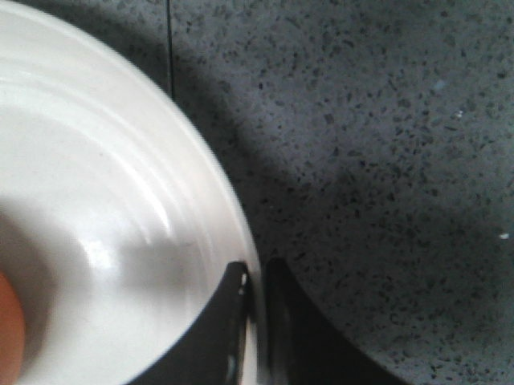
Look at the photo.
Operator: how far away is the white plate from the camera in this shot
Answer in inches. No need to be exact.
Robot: 5 inches
